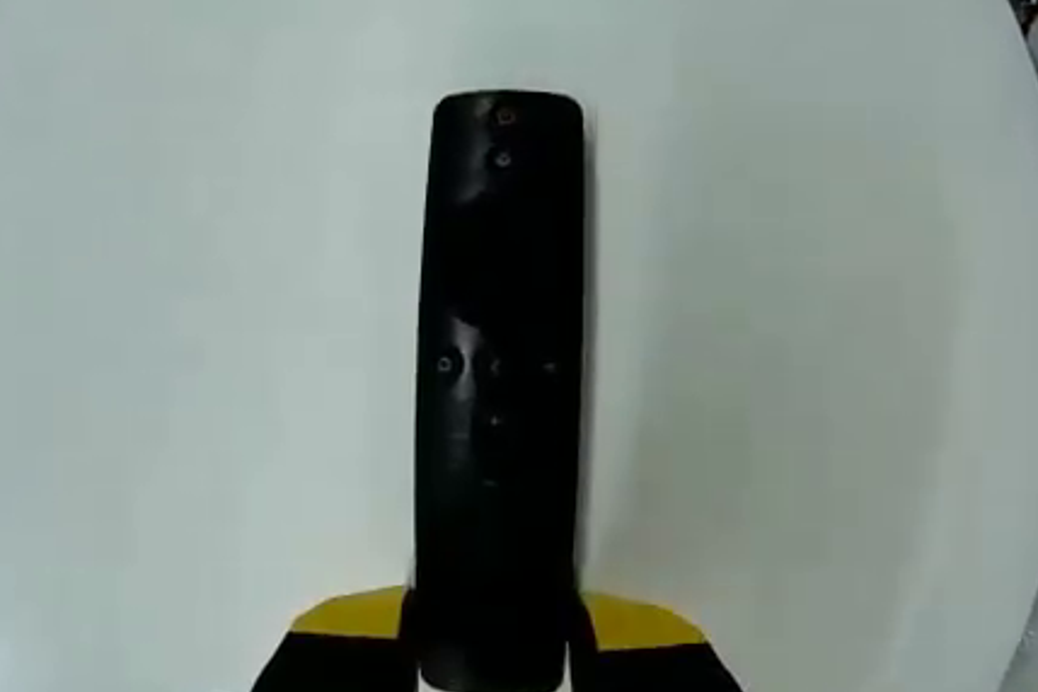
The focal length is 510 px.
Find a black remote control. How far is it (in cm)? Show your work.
Position in the image: (497, 368)
Edges: (417, 390), (581, 397)
Apparent size = √((581 − 417)² + (397 − 390)²) = 164 px
True size ≈ 3.5 cm
Depth = focal length × true size ÷ apparent size = 510 × 3.5 ÷ 164 = 10.9 cm
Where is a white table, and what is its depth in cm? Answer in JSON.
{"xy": [189, 199], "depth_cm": 13.1}
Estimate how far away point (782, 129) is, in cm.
12.2
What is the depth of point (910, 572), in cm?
11.3
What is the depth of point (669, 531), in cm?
11.9
